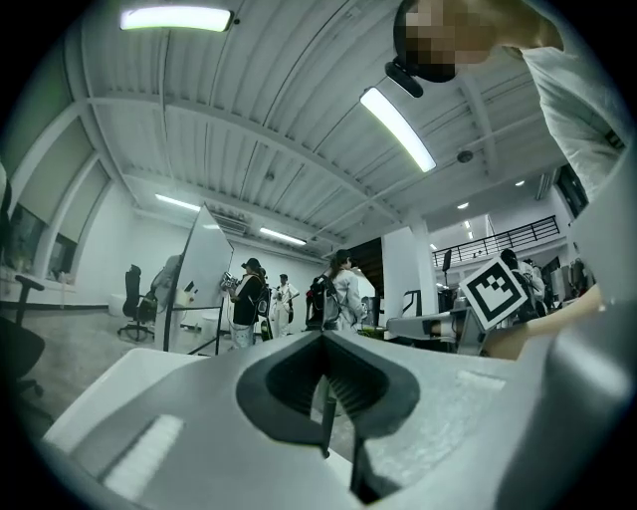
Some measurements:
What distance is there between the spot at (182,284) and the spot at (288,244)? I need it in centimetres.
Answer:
Roughly 358.5 centimetres.
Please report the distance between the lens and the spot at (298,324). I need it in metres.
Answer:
4.127 metres from the camera.
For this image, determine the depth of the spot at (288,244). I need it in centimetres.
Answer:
439.2 centimetres or so.
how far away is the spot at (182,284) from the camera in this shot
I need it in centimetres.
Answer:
The spot at (182,284) sits about 84.8 centimetres away.
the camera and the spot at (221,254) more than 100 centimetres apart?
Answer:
Yes.
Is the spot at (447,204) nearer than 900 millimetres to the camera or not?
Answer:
No.
